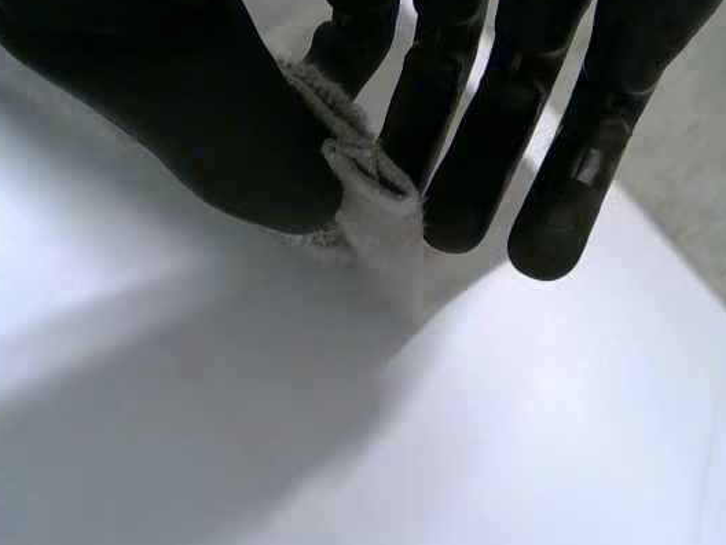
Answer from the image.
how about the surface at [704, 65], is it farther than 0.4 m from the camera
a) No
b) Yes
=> b) Yes
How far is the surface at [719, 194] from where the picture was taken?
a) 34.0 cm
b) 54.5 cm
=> b) 54.5 cm
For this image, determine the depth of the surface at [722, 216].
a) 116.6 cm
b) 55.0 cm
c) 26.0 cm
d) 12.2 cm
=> b) 55.0 cm
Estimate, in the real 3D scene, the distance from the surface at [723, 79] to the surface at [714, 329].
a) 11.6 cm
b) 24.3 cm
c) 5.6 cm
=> b) 24.3 cm
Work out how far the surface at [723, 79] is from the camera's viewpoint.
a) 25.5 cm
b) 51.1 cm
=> b) 51.1 cm
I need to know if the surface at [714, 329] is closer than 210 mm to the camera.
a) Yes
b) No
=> b) No
